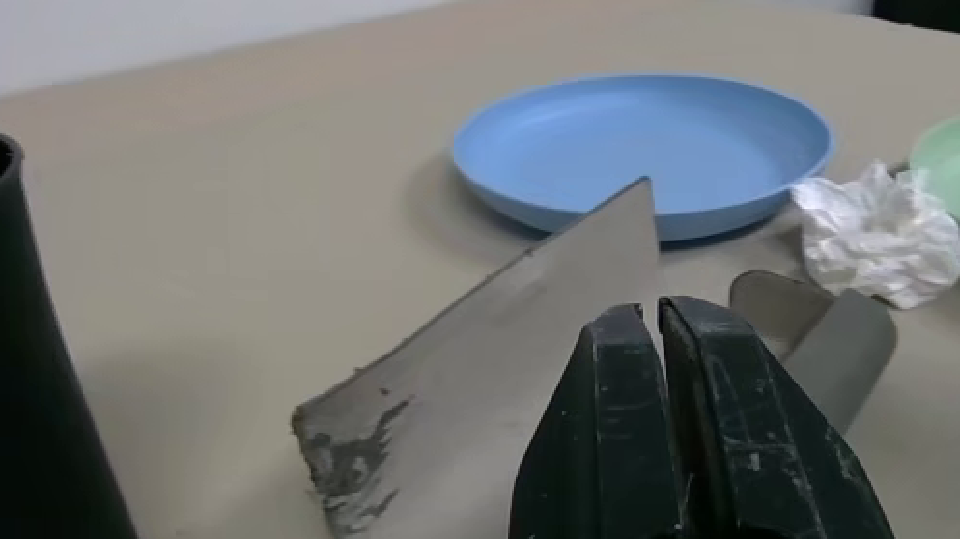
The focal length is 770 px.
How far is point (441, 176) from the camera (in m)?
0.389
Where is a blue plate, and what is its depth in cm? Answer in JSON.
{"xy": [721, 147], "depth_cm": 39.7}
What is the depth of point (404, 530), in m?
0.185
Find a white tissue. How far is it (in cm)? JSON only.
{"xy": [879, 238], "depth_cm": 26.5}
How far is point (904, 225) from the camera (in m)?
0.261
